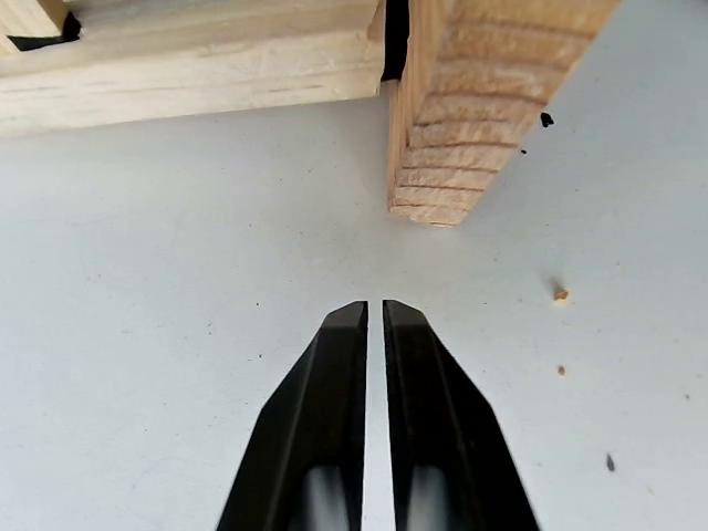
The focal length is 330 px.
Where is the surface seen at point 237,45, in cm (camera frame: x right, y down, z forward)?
(-4.2, -7.8, 10.9)

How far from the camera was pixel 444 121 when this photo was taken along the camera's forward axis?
3.15 inches

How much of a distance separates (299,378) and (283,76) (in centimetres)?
10.9

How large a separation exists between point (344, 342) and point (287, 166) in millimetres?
86

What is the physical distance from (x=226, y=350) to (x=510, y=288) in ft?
0.329

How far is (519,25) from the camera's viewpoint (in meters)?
0.060

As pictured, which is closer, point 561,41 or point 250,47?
point 561,41

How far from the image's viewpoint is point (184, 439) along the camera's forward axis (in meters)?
0.107

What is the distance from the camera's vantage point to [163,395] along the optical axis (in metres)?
0.112

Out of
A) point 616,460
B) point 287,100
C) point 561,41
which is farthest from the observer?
point 287,100

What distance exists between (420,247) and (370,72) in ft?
0.212

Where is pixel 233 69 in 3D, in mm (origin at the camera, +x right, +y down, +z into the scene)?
(-45, -75, 115)

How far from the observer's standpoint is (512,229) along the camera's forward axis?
0.402ft

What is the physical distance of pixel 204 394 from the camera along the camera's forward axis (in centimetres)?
11.1

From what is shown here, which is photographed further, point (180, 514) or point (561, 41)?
point (180, 514)

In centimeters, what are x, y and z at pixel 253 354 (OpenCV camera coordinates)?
(-3.8, 2.3, 11.3)

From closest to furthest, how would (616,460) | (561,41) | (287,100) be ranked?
(561,41) → (616,460) → (287,100)

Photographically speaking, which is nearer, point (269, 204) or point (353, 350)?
point (353, 350)

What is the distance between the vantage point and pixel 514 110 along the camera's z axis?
0.077 meters

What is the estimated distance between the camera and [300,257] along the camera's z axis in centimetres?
12.2

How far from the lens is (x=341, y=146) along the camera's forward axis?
131 mm

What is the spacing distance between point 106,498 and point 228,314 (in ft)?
0.216

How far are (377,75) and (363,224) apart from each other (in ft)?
0.174
